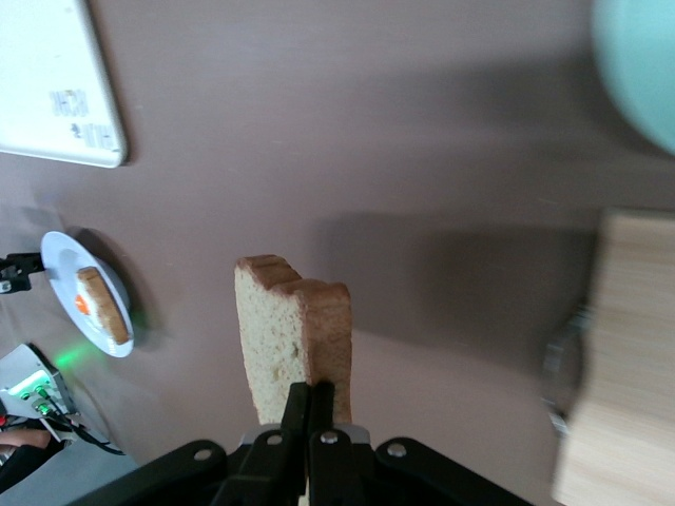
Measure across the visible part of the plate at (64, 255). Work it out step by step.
True size ≈ 20.8 cm
Edge pixels: (50, 232), (130, 351)
Apparent size = √((130 - 50)² + (351 - 232)²) = 143 px
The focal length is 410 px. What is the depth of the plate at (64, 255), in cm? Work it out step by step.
Depth = focal length × true size / apparent size = 410 × 20.8 / 143 = 59.6 cm
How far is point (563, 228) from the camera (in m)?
0.24
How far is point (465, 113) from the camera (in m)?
0.25
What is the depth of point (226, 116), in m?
0.36
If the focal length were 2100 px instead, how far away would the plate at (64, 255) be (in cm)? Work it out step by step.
Depth = focal length × true size / apparent size = 2100 × 20.8 / 143 = 305.5 cm
